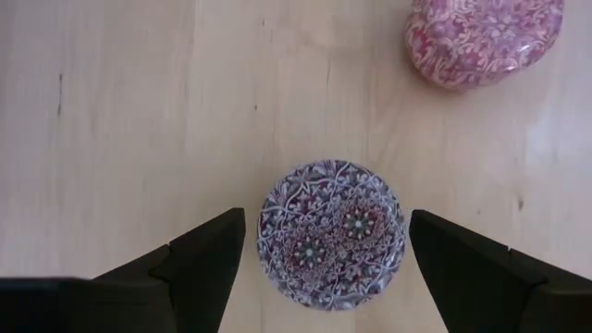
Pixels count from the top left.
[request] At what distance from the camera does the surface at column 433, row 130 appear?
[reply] That's 16.4 centimetres.
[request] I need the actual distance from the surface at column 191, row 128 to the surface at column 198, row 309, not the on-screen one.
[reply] Straight line: 10.7 centimetres.
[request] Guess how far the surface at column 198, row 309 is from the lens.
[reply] About 7.1 centimetres.
